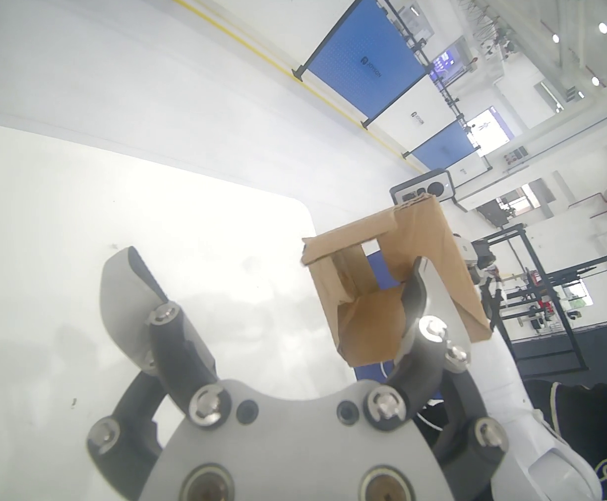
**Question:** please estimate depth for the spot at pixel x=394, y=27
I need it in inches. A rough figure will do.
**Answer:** 97 inches.

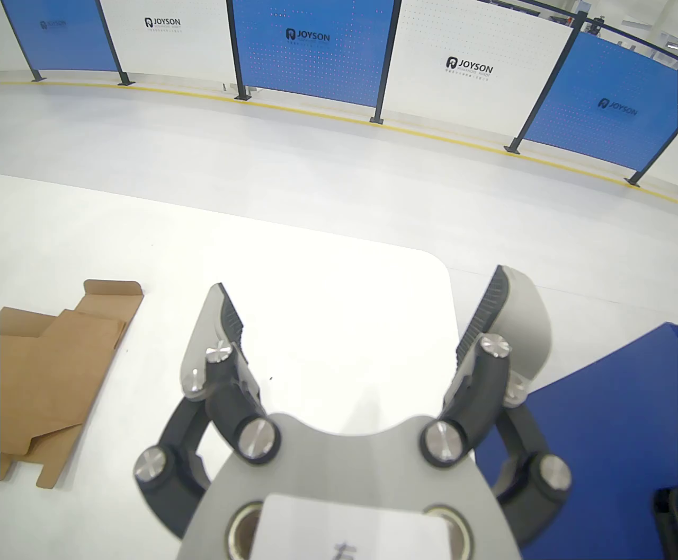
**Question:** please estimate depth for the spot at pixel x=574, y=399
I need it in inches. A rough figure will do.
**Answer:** 11 inches.

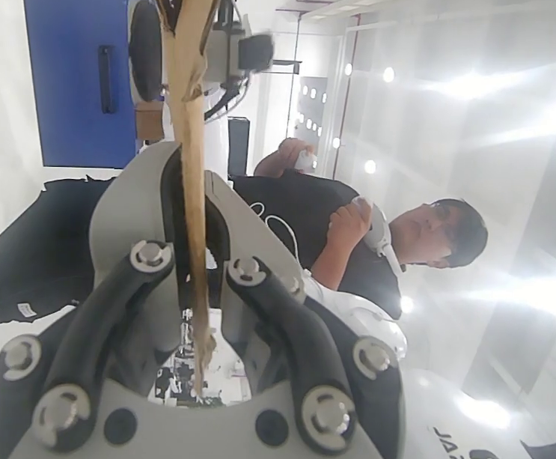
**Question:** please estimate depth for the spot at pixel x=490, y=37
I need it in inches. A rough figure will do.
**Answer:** 199 inches.

